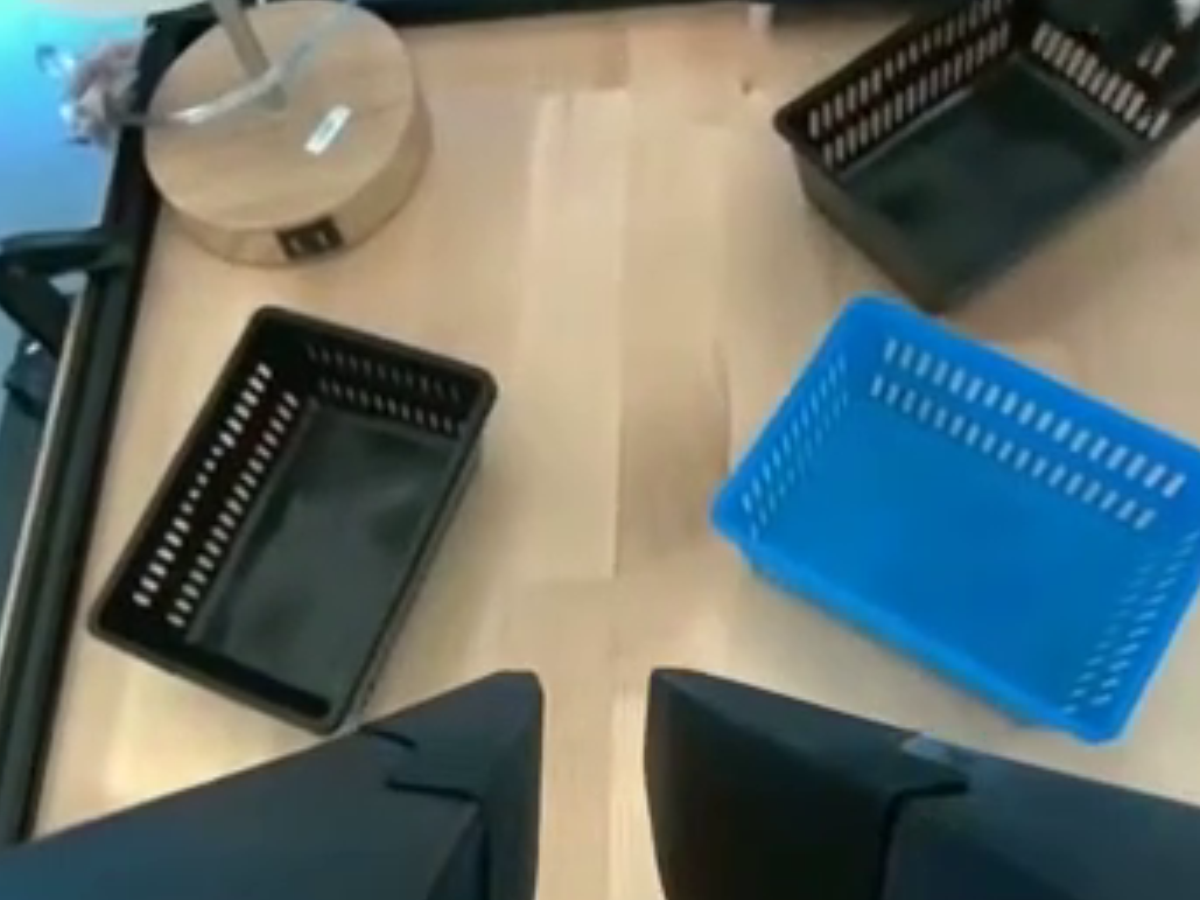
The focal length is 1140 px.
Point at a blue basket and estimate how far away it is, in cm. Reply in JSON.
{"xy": [953, 502], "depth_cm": 45.8}
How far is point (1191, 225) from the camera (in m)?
0.49
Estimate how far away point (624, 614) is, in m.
0.47
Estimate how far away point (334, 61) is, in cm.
55.6
